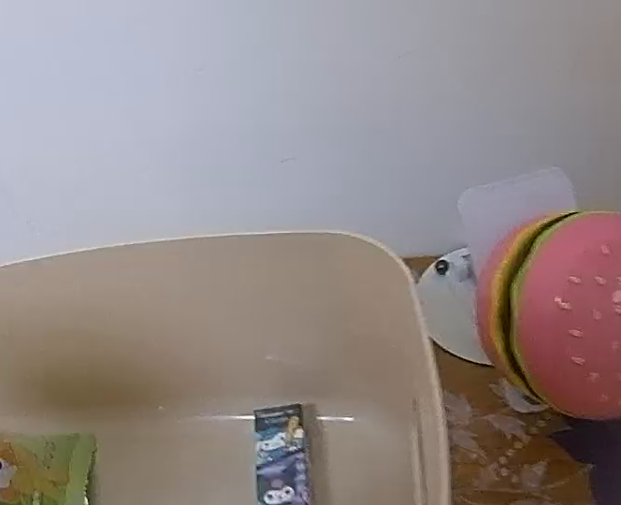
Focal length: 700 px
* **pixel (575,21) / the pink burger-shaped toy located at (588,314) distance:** 16.8 cm.
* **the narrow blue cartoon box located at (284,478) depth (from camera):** 31.6 cm.
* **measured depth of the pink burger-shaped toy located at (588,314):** 28.1 cm.
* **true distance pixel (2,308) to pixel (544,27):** 32.4 cm.
